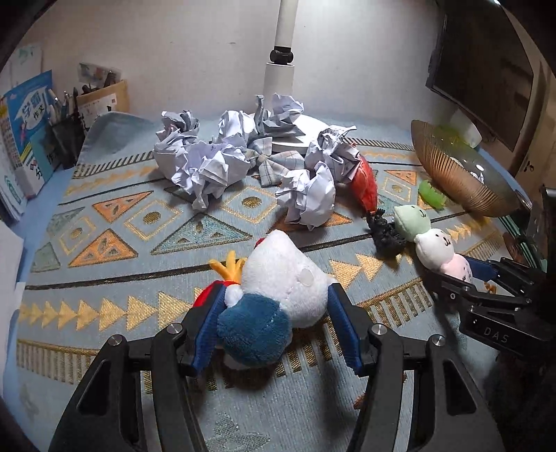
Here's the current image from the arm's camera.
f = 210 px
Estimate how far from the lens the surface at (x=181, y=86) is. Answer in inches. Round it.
11 inches.
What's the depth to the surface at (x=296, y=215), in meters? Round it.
0.17 meters.
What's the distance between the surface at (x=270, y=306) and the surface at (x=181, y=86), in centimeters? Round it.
38 centimeters.
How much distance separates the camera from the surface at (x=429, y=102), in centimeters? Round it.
41 centimeters.
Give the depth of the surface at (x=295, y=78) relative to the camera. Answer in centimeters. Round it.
33 centimeters.
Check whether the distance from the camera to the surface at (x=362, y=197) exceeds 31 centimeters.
Nope.
